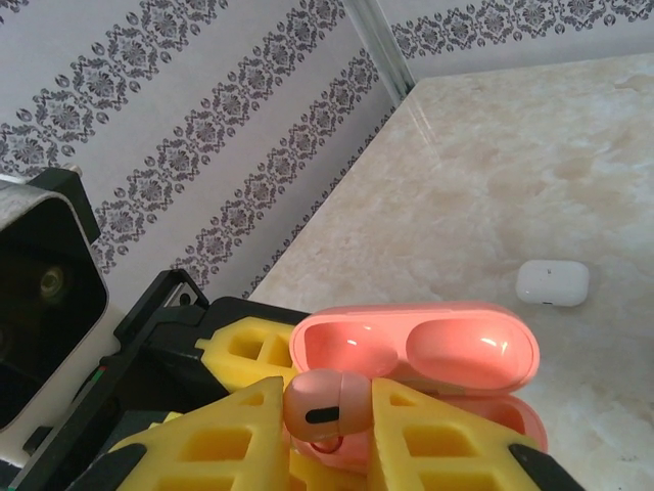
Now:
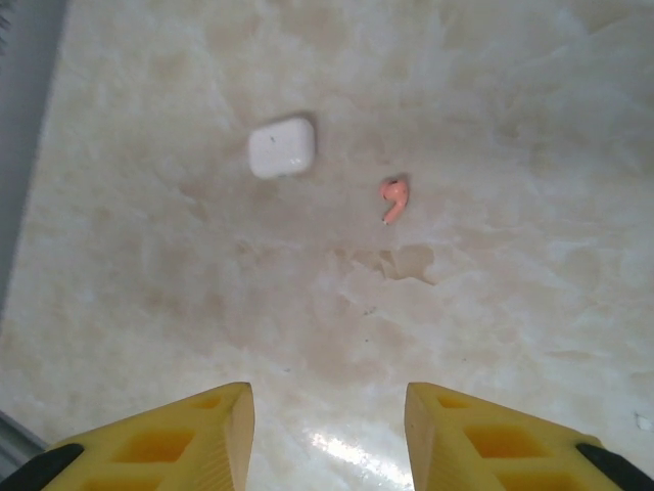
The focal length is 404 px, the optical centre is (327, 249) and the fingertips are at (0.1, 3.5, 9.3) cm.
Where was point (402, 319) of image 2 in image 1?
out of view
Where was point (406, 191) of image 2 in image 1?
out of view
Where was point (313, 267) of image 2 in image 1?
[562, 393]
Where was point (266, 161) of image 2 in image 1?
[536, 286]
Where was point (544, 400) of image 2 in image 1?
out of view
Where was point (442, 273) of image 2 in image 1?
out of view
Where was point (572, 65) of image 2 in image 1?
out of view
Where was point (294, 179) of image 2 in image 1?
[557, 311]
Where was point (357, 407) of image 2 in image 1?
out of view
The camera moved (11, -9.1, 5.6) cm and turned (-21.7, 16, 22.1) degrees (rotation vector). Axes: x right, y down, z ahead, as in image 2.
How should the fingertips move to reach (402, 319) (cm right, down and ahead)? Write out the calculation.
In image 1: out of view, so can't triangulate
Estimated depth ≈ 28.2 cm
Right of the camera = (x − centre x) × depth / focal length = (402 − 327) × 28.2 / 404 = 5.2 cm
Down from the camera = (y − centre y) × depth / focal length = (319 − 249) × 28.2 / 404 = 4.9 cm
From the fingertips = (right, down, depth) − fingertips = (5.2, 4.9, 28.2) − (0.1, 3.5, 9.3) = (5.1, 1.4, 18.9) cm
Between the fingers? no
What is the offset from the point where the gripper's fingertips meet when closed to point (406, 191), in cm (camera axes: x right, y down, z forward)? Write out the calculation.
In image 1: out of view, so can't triangulate
Estimated depth ≈ 28.4 cm
Right of the camera = (x − centre x) × depth / focal length = (406 − 327) × 28.4 / 404 = 5.6 cm
Down from the camera = (y − centre y) × depth / focal length = (191 − 249) × 28.4 / 404 = -4.1 cm
From the fingertips = (right, down, depth) − fingertips = (5.6, -4.1, 28.4) − (0.1, 3.5, 9.3) = (5.5, -7.6, 19.1) cm
Between the fingers? no
